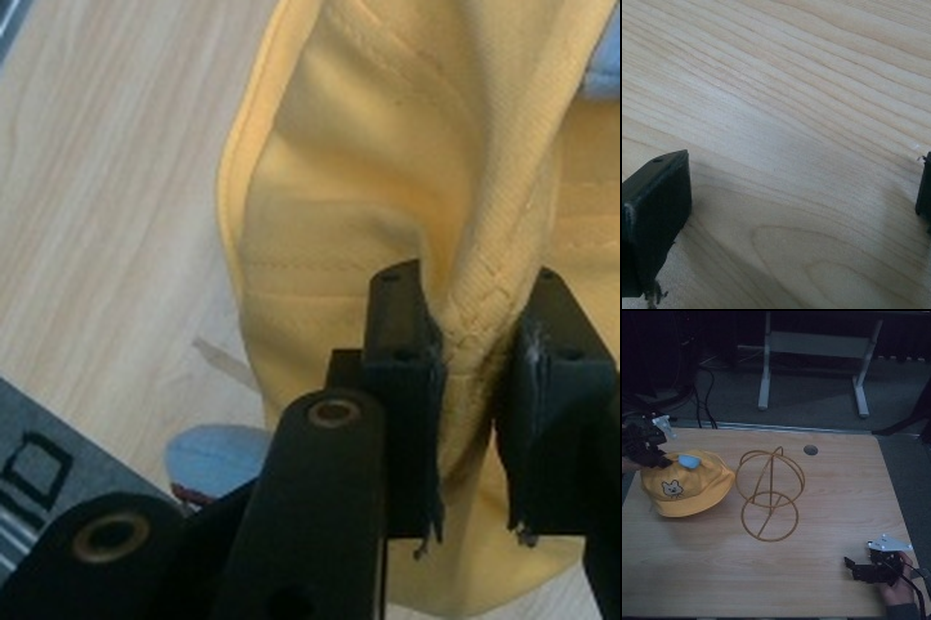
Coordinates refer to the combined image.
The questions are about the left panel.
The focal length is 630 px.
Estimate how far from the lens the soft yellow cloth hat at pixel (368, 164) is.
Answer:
Around 12.3 cm.
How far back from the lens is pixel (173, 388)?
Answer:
Around 36.3 cm.
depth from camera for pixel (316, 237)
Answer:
Around 13.5 cm.
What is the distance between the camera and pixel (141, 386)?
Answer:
Around 37.0 cm.
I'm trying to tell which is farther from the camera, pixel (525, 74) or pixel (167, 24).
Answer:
Pixel (167, 24).
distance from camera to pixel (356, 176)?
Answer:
Around 12.7 cm.
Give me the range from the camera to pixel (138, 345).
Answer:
Around 37.1 cm.
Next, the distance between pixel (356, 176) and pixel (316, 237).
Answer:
Around 1.6 cm.
